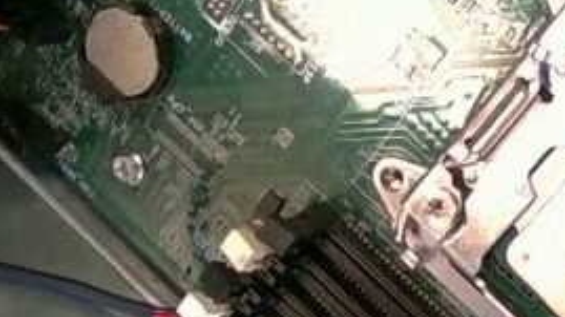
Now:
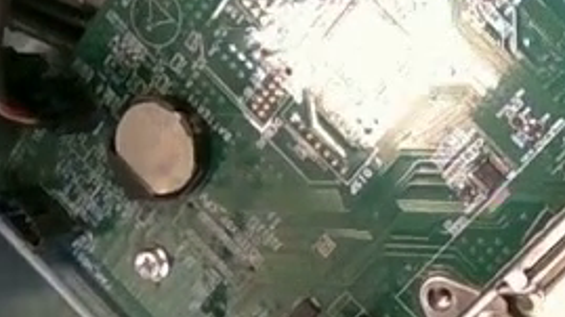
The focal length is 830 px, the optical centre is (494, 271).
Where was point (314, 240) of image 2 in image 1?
[274, 132]
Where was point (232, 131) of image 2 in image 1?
[192, 31]
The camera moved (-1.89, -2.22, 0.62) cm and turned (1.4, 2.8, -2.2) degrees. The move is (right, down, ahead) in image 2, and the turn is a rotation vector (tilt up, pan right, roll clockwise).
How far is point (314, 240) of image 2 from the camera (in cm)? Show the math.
Match in image 1: (274, 132)
Lens distortion: small
Corrected for the turn = (274, 132) rotated by (-1.4, -2.8, 2.2) degrees = (236, 142)
Disparity in y = 142 - 240 = -98 px
Pixels from centre = 142 - 271 = -129 px
Depth = (focal length * move down - pixels from centre * move ahead) / disparity = (830 * (-2.22) - (-129) * 0.62) / (-98) = (-1842.6 - (-79.98)) / (-98) = -1762.62 / (-98) = 18.0 cm
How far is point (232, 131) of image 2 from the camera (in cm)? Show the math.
Match in image 1: (192, 31)
Lens distortion: small
Corrected for the turn = (192, 31) rotated by (-1.4, -2.8, 2.2) degrees = (157, 36)
Disparity in y = 36 - 131 = -95 px
Pixels from centre = 36 - 271 = -235 px
Depth = (focal length * move down - pixels from centre * move ahead) / disparity = (830 * (-2.22) - (-235) * 0.62) / (-95) = (-1842.6 - (-145.7)) / (-95) = -1696.9 / (-95) = 17.9 cm
